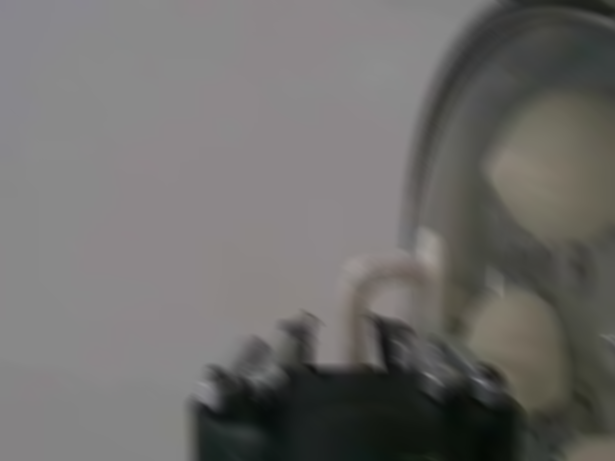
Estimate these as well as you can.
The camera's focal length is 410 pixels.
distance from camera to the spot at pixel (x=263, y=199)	56.6 centimetres
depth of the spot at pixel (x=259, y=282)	55.1 centimetres
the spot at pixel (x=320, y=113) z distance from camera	59.4 centimetres
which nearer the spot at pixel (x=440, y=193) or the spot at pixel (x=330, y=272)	The spot at pixel (x=440, y=193)
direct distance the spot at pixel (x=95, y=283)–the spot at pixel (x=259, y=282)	21.4 centimetres
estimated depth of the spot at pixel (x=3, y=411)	52.5 centimetres
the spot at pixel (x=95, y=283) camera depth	54.6 centimetres
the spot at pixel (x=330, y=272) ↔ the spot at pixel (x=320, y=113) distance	22.7 centimetres
